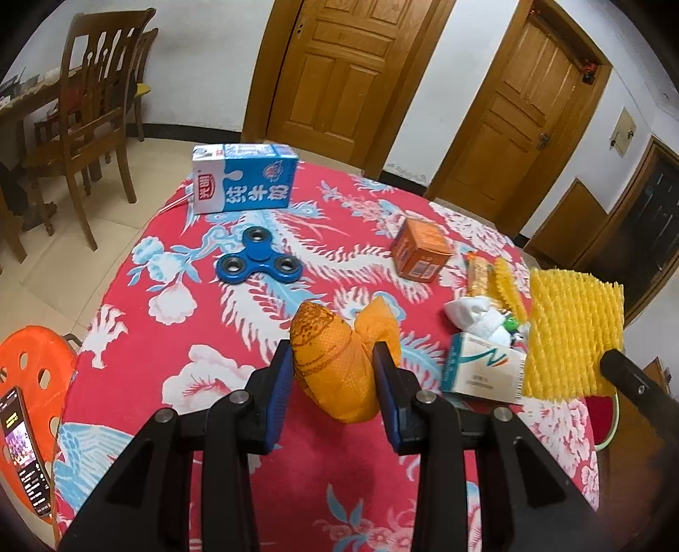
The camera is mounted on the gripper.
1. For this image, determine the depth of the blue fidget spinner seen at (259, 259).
Approx. 21.0 centimetres.
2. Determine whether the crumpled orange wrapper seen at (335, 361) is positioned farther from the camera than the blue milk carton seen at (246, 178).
No.
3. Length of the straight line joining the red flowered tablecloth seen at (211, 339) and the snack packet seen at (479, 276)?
Approx. 28.6 centimetres.
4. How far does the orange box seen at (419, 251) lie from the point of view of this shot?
Approx. 23.5 centimetres.
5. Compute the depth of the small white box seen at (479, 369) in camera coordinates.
Approx. 17.9 centimetres.
